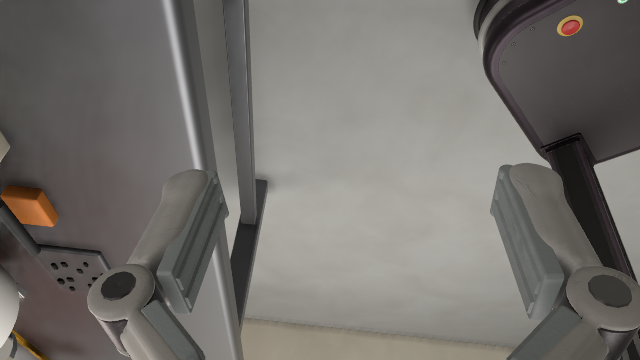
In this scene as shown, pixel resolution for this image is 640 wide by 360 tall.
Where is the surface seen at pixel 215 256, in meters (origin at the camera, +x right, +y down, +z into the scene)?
(-0.172, 0.126, 0.754)

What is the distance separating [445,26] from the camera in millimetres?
1254

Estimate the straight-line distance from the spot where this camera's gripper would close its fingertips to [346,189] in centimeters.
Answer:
174.2

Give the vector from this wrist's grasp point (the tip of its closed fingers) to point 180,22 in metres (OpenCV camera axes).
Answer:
(-0.137, -0.147, 0.300)

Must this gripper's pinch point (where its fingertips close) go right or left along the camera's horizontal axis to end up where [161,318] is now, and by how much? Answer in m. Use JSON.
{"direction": "left", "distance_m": 0.039}

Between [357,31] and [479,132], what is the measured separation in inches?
22.51

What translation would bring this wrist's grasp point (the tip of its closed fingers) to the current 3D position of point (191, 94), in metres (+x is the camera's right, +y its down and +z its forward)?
(-0.146, -0.093, 0.366)

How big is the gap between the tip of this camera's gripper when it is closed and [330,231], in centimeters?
201.0

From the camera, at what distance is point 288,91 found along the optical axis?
147.9 centimetres

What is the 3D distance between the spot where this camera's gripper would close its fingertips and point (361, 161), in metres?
1.606

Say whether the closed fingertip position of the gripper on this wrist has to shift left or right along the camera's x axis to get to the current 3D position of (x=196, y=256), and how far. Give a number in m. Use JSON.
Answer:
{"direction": "left", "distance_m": 0.037}

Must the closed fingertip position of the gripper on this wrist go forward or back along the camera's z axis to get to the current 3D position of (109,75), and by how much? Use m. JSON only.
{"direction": "forward", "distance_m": 0.346}

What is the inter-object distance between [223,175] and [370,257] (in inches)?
34.17

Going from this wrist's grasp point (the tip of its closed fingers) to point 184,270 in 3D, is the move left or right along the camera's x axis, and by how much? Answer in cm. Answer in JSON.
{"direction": "left", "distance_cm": 3.8}

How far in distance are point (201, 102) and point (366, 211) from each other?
150.4 cm

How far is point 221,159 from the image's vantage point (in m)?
1.773

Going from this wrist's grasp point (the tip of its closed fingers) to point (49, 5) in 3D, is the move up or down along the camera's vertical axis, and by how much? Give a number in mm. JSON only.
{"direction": "up", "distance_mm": 158}

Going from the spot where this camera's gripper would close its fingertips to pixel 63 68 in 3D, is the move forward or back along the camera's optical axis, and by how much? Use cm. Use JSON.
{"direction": "forward", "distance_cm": 34.4}

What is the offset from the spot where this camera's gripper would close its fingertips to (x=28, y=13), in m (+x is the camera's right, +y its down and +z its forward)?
(-0.274, -0.154, 0.296)

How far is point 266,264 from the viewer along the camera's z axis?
7.931ft
